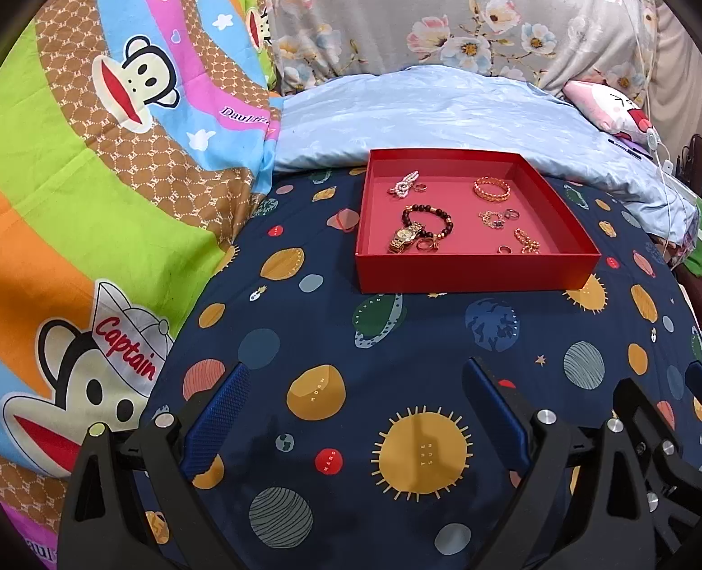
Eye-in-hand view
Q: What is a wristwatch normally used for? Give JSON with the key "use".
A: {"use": "telling the time"}
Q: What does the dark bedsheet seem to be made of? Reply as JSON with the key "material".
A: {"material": "fabric"}
Q: is the gold wristwatch at (404, 237) nearer to camera compared to the navy planet-print bedsheet at (398, 349)
A: no
Q: How far does the camera sit from the shallow square red cardboard tray at (473, 271), in cm?
A: 22.0 cm
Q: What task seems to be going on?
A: The robot seems to be sorting or picking up jewellery in an open container.
Q: Which of these is closer to the viewer: the surface at (270, 445) or the pale pearl clip at (404, 183)?
A: the surface at (270, 445)
Q: Compute the depth of the surface at (273, 488) in camera coordinates. Use cm.
A: 15.2 cm
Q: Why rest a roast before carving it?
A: To keep it juicy
